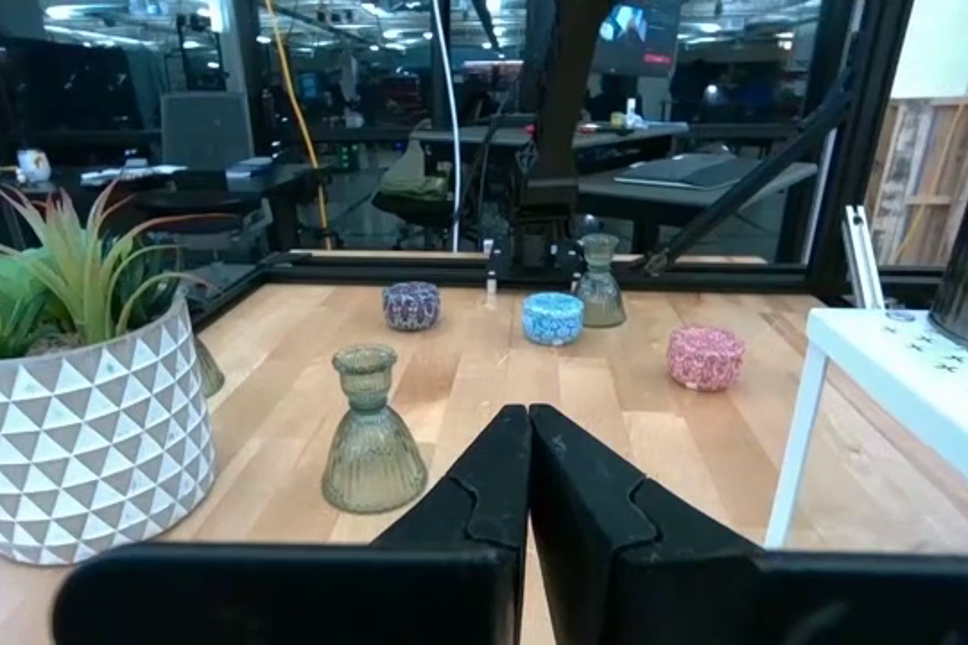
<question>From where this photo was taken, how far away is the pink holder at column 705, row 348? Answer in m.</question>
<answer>Maybe 0.496 m.</answer>
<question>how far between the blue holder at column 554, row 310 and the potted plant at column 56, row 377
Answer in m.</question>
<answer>roughly 0.422 m</answer>
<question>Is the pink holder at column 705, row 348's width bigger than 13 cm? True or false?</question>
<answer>False</answer>
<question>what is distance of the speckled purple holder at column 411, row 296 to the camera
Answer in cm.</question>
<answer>It's about 62.8 cm away.</answer>
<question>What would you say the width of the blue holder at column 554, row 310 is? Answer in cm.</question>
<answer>Just about 6.0 cm.</answer>
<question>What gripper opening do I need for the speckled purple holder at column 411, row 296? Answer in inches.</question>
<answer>roughly 2.3 in</answer>
